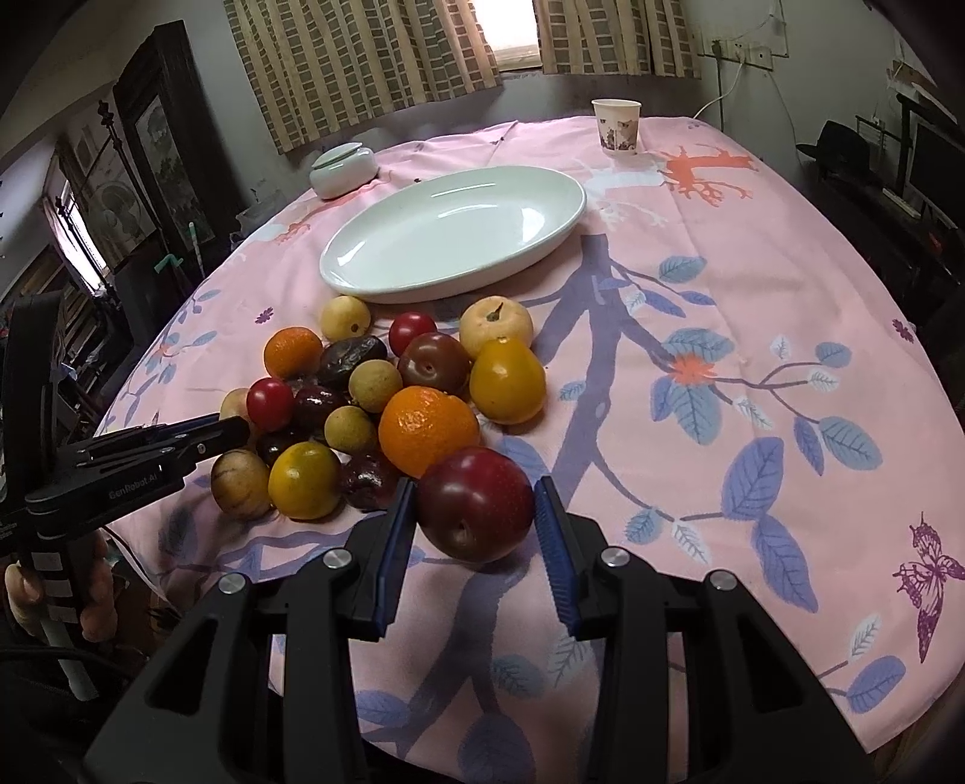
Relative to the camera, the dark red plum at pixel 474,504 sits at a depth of 108 millimetres.
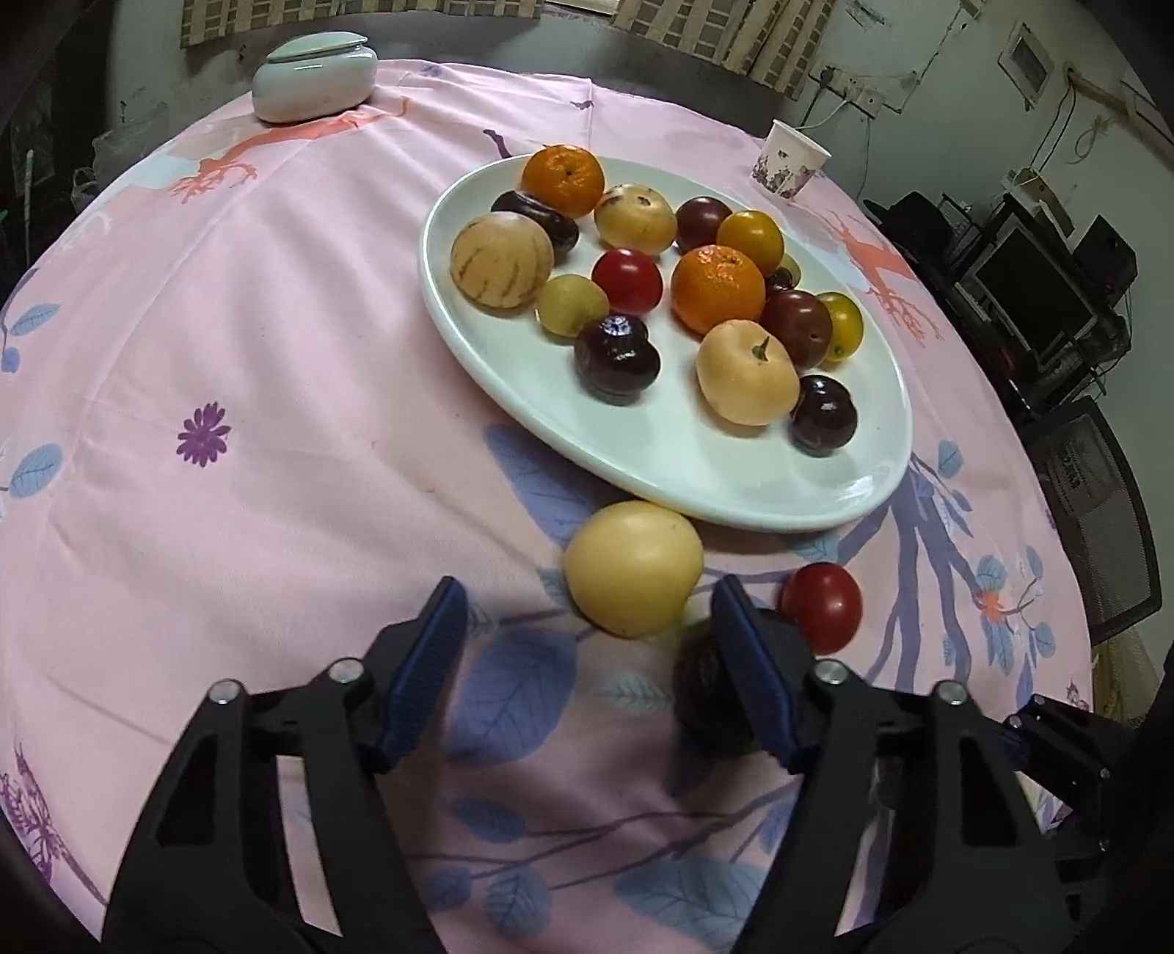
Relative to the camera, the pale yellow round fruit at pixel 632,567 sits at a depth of 114 millimetres.
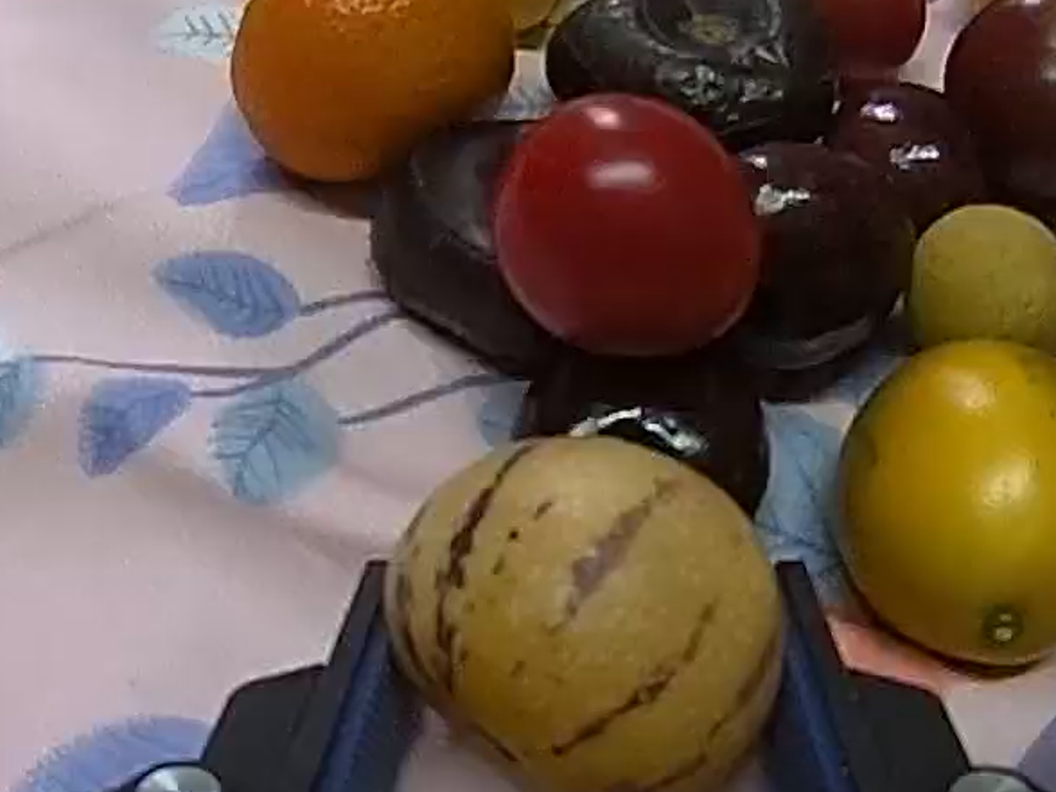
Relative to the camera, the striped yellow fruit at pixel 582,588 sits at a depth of 93 millimetres.
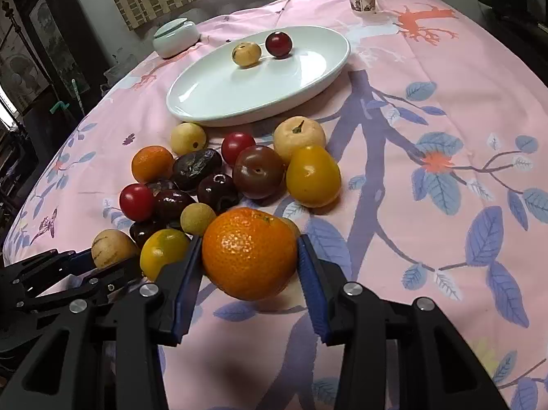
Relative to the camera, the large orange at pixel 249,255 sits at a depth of 100 millimetres.
